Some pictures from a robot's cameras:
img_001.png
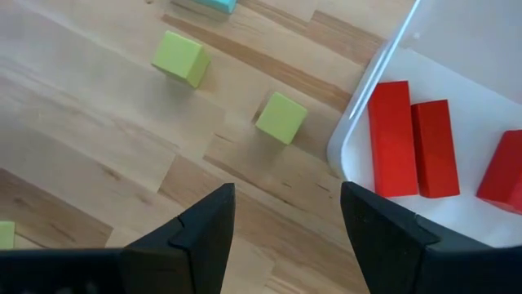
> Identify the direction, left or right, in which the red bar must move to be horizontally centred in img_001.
left
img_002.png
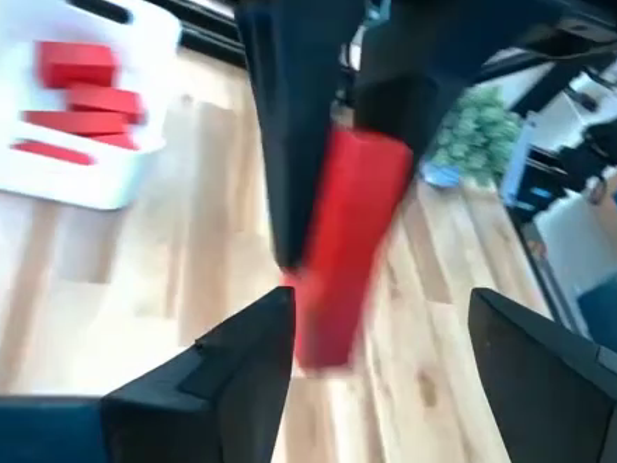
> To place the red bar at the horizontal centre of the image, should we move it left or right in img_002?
right
